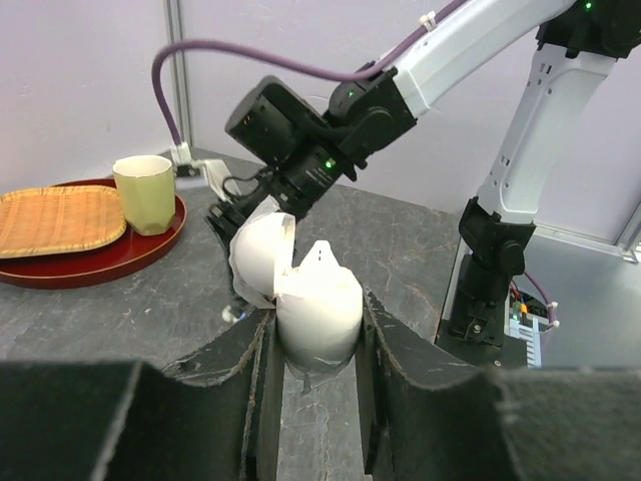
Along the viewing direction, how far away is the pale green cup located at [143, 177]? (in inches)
22.1
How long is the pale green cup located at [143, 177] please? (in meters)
0.125
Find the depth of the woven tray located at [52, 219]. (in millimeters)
624
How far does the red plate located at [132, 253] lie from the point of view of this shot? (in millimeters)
591
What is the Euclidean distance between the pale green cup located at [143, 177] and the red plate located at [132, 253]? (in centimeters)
11.7
